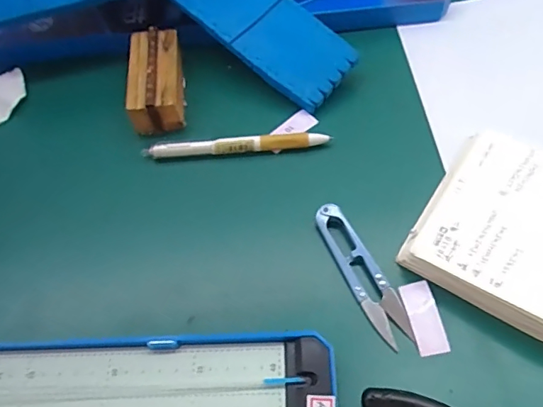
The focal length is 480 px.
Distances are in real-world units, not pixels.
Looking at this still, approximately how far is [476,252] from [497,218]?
0.103 ft

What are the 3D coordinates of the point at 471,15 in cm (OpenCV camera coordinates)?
(18.5, -17.4, 44.7)

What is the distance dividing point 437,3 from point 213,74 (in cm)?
20.6

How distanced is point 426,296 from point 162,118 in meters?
0.232

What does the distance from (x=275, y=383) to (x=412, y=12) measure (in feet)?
1.102

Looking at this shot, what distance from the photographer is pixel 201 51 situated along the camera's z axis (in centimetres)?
41.4

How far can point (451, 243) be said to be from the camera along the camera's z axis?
303mm

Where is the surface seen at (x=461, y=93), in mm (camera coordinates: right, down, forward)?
(159, -92, 405)

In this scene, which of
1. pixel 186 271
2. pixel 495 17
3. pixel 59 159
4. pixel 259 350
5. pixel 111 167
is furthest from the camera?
pixel 186 271

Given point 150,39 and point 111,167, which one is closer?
point 150,39

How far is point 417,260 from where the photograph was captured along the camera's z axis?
0.997 ft

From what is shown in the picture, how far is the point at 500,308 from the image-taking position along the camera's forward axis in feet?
0.923

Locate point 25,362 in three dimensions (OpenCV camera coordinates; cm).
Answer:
(-15.2, 9.9, 30.0)

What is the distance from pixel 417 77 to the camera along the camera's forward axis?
1.354 feet

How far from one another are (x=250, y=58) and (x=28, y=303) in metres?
0.628

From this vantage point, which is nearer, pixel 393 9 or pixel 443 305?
pixel 443 305

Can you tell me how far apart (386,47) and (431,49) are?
0.132 feet

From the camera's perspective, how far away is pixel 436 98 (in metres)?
0.402

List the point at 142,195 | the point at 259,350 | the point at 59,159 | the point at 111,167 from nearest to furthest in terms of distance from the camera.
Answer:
1. the point at 259,350
2. the point at 59,159
3. the point at 111,167
4. the point at 142,195

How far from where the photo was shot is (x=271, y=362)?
284 mm

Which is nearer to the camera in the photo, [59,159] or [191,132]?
[191,132]

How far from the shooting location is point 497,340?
0.929 feet

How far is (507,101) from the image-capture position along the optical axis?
1.303 ft
